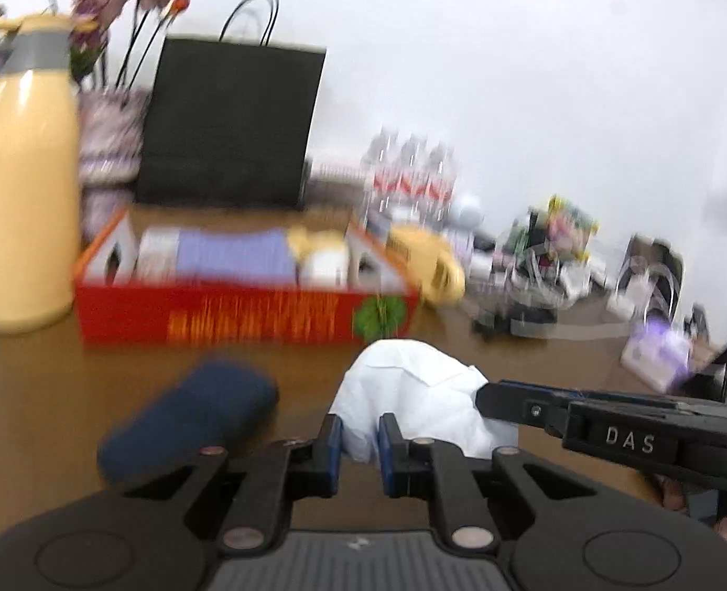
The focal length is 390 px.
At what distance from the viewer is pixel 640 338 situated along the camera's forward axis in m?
0.494

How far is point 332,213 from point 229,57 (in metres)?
0.305

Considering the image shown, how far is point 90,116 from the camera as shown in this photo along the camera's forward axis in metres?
0.417

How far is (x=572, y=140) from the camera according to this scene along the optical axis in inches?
32.00

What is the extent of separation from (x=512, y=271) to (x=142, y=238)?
658mm

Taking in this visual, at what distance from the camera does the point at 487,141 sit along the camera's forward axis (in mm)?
759

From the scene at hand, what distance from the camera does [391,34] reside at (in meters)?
0.605

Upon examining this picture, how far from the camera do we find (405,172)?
709mm

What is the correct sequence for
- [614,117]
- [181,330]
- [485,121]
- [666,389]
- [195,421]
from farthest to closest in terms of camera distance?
[614,117] > [485,121] > [666,389] > [181,330] > [195,421]

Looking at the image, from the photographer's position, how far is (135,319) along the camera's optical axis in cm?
29.0

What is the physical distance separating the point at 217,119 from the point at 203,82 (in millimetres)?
64

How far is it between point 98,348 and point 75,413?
8.3cm

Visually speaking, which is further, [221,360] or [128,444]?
[221,360]

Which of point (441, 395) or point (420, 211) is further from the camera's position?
point (420, 211)

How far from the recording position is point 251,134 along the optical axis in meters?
0.529

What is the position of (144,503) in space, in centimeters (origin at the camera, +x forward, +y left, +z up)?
(6.0, 4.3, -4.0)

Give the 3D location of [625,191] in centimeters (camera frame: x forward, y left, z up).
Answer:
(94.0, -77.5, 32.7)

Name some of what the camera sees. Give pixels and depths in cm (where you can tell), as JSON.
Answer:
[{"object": "brown table", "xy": [18, 399]}, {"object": "yellow mug", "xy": [432, 267], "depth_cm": 51.7}, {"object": "yellow jug", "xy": [24, 178]}, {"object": "dark blue oblong case", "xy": [185, 419], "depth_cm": 21.7}, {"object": "black paper bag", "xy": [234, 121], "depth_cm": 51.2}, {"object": "crumpled white cloth", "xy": [411, 388], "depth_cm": 17.1}]
